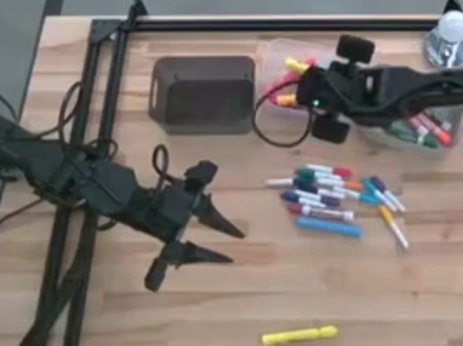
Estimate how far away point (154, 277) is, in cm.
70.2
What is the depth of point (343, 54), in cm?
93.5
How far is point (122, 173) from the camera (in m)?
0.679
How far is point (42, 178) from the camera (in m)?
0.722
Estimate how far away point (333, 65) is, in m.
0.969
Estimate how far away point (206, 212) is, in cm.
76.5
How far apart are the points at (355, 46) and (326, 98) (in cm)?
15.2
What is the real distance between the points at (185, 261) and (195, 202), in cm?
8.2
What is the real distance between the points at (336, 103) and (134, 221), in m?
0.329
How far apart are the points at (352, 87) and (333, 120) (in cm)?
14.8
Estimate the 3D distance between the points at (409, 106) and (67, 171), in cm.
47.2
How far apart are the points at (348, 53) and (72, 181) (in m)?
0.470
